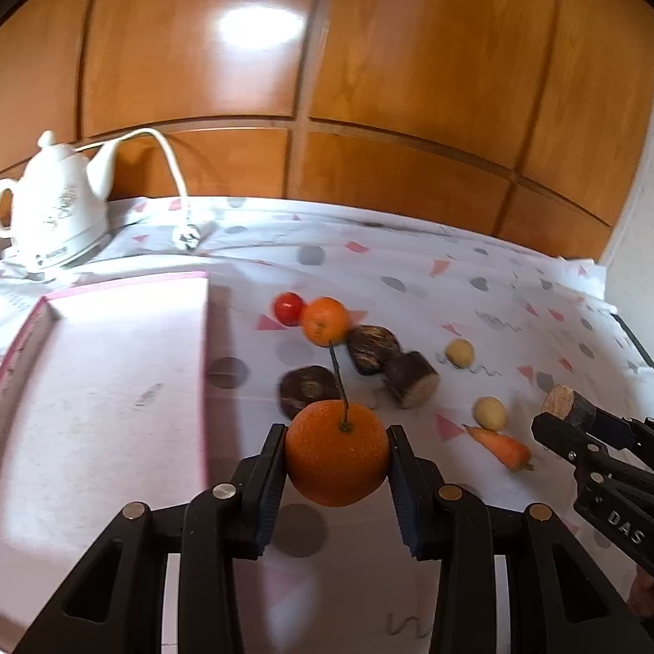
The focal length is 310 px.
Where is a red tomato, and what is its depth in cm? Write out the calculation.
Location: (288, 308)
Edge pixels: (282, 324), (292, 292)
Span in pixels = √((292 - 282)² + (324 - 292)²) = 34 px
Physical span ≈ 2.9 cm
Depth = focal length · physical span / span in pixels = 310 · 2.9 / 34 = 26.4 cm
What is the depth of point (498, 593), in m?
0.12
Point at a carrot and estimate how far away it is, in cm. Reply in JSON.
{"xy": [502, 446], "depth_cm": 19.7}
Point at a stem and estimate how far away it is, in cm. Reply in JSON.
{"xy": [344, 404], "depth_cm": 11.4}
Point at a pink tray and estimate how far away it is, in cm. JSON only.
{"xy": [87, 403], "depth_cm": 16.8}
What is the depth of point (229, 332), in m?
0.25
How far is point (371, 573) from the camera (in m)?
0.13
